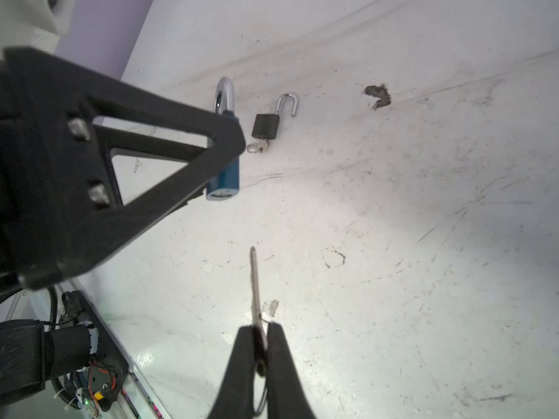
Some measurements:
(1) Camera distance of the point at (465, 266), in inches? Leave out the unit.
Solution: 8.3
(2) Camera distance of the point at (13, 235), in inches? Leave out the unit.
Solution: 2.2
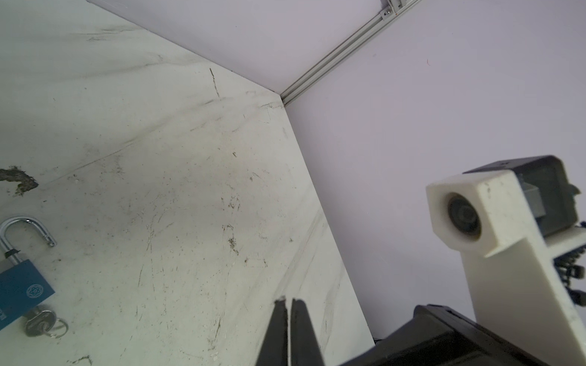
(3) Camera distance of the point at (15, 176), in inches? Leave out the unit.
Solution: 9.2
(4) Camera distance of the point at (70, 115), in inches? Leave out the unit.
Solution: 11.4
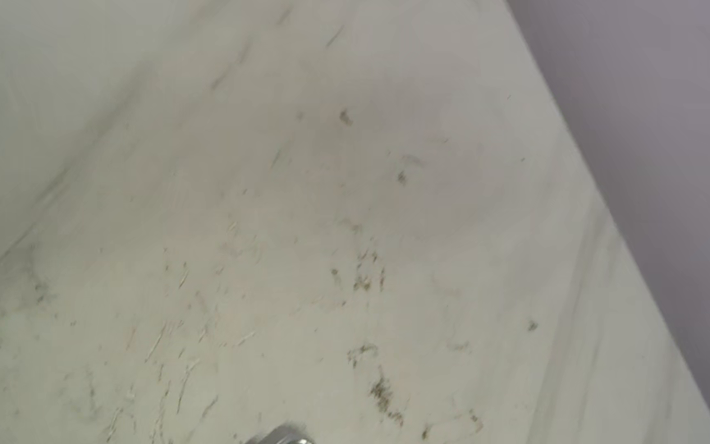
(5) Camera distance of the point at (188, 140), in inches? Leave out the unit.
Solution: 11.6
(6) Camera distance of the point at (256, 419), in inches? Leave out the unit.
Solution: 10.5
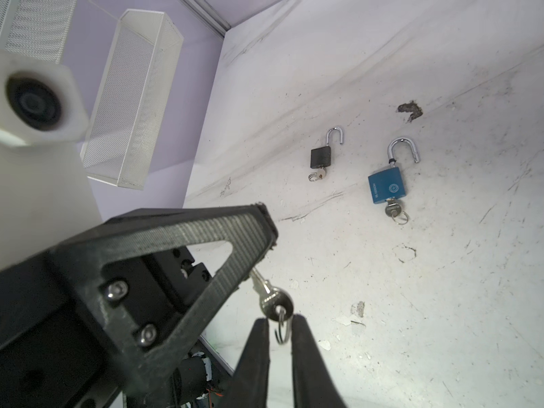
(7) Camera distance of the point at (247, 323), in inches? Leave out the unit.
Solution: 16.1
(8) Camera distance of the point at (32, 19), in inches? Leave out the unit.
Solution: 13.1
